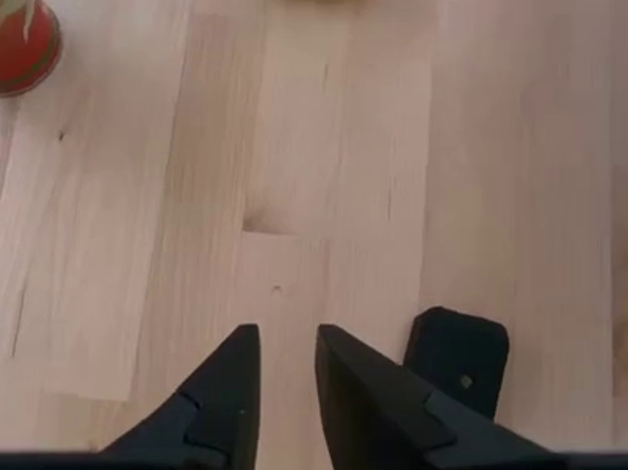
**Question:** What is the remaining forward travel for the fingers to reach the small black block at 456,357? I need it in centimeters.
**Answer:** 10.7

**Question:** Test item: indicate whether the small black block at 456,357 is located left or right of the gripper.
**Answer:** right

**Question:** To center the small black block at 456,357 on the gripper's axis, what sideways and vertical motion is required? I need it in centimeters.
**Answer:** right by 8.8, down by 6.3

